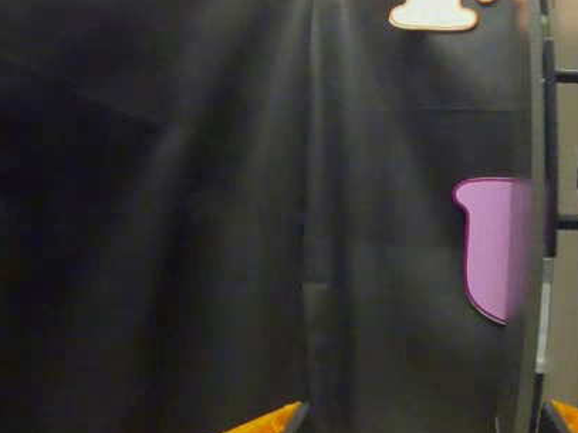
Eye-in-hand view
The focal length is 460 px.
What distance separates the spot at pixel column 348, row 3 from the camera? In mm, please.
880 mm.
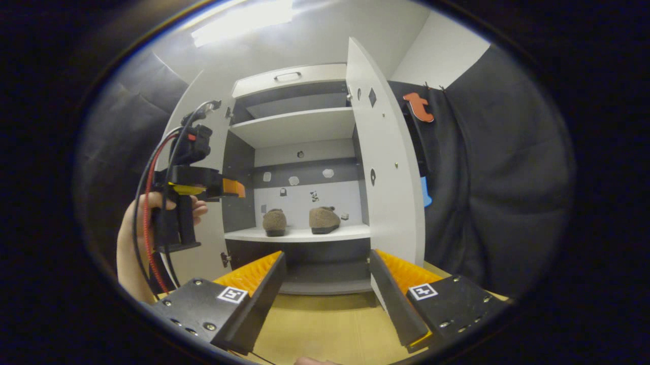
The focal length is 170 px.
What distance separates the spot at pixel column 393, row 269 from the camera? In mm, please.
104 mm.
